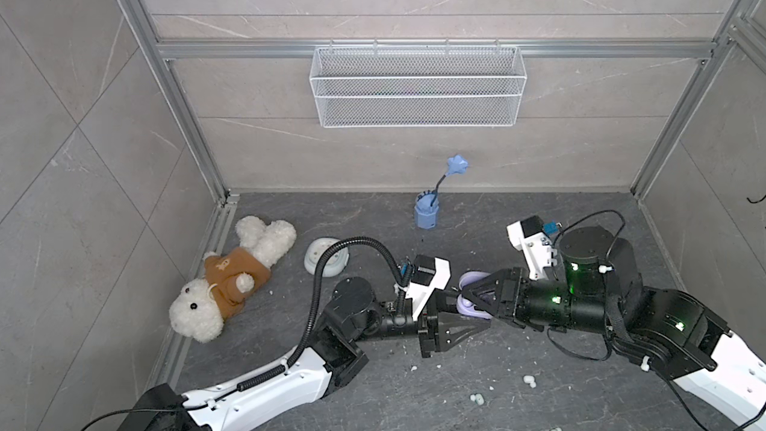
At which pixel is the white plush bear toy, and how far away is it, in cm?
(265, 243), 98.6 cm
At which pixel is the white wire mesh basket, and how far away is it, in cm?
(380, 93), 89.9 cm
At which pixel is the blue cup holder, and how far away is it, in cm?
(427, 202), 108.8 cm
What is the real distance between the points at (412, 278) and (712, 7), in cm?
85.5
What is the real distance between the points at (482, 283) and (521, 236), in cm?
8.3
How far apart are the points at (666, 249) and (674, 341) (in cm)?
86.1
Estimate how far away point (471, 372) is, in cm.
90.4
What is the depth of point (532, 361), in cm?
92.3
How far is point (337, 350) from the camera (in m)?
0.61
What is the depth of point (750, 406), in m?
0.41
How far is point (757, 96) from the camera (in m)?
0.86
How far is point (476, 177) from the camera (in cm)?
123.9
